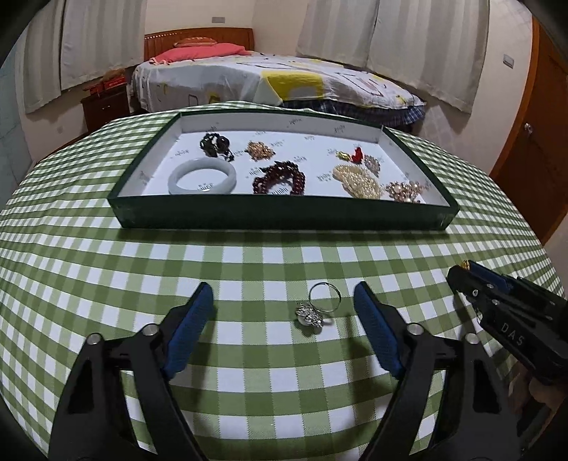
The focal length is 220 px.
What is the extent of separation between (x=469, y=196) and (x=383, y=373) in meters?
0.35

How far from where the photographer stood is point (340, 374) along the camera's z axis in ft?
0.33

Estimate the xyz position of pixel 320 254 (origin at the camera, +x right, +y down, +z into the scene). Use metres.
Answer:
(0.026, 0.019, 0.160)

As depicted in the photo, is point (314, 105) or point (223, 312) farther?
point (314, 105)

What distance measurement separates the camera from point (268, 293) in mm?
134

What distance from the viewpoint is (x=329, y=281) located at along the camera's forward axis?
5.69 inches

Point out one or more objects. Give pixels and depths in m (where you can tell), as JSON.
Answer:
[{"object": "checked tablecloth", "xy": [107, 270], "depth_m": 0.125}, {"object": "untouched silver ring", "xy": [318, 307]}, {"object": "green tray", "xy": [284, 216], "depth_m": 0.162}]

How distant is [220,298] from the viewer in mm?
127

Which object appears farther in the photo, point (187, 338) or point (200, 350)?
point (200, 350)

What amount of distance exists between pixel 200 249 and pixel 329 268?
0.09 m

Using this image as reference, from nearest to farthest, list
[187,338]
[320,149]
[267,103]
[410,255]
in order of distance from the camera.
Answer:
[187,338]
[410,255]
[320,149]
[267,103]

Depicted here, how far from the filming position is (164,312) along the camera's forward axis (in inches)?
4.50

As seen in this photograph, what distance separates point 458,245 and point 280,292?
203 millimetres

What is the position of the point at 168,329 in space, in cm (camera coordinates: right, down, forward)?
(-4.5, 3.9, 7.0)

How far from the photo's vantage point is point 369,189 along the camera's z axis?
20.4 cm

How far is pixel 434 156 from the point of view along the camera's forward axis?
0.37 metres

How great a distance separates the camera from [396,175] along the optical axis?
0.26 meters

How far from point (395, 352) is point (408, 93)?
1638mm
